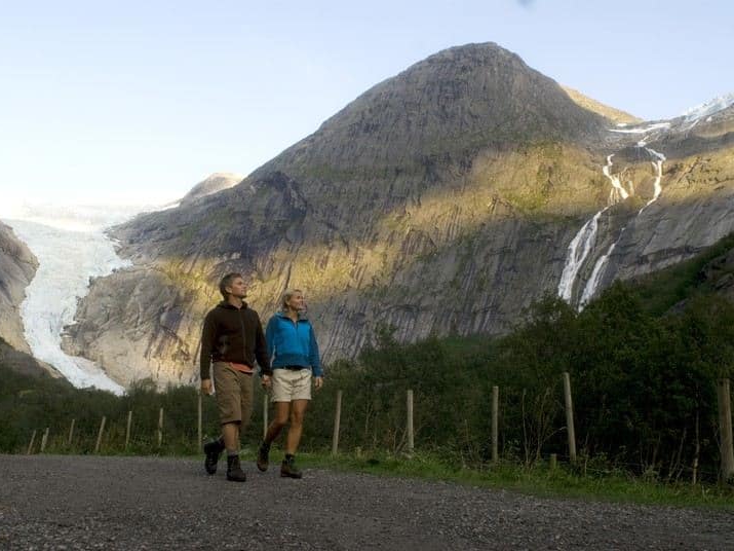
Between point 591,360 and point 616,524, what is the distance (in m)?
9.32

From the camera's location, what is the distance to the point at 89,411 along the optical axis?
179ft

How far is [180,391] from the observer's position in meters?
55.8

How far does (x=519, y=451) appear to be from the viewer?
14068 mm

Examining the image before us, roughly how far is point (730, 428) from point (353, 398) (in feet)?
85.9

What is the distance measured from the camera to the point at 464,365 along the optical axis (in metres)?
47.6

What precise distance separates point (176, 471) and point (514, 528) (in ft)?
19.5

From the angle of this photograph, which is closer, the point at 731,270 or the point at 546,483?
the point at 546,483

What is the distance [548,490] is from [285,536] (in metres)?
4.70

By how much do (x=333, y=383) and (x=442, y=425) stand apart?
10.2m

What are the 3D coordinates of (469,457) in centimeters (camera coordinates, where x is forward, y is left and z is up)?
(1359, -172, -306)

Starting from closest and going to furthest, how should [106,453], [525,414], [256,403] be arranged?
[525,414], [106,453], [256,403]

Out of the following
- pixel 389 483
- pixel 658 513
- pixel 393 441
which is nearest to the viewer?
pixel 658 513

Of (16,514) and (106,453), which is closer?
(16,514)

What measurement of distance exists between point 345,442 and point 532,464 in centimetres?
1505

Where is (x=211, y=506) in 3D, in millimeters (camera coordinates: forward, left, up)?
(6640, 1276, -1897)

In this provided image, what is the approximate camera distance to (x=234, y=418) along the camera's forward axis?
9472 mm

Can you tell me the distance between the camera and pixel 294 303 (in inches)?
394

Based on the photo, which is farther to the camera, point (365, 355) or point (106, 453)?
point (365, 355)

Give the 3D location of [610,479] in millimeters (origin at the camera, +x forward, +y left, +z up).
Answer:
(10386, -3111, -2607)

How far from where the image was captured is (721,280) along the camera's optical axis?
52.3 m

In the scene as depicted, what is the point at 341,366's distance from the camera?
43.3 meters

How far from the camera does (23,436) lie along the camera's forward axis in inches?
1708
